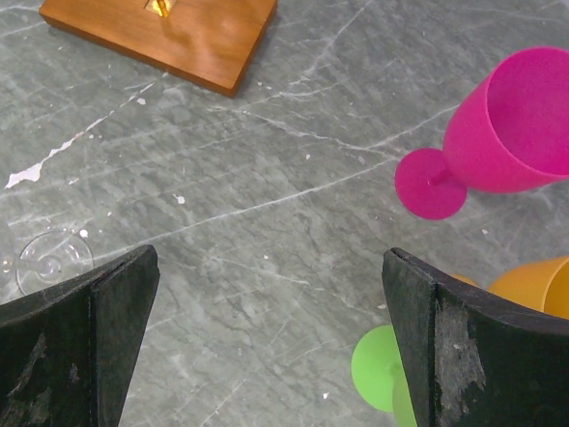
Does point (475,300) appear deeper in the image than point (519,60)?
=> No.
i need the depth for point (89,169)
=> Approximately 0.365 m.
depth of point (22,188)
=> Approximately 0.358 m.
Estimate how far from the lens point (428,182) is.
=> Approximately 0.380 m.
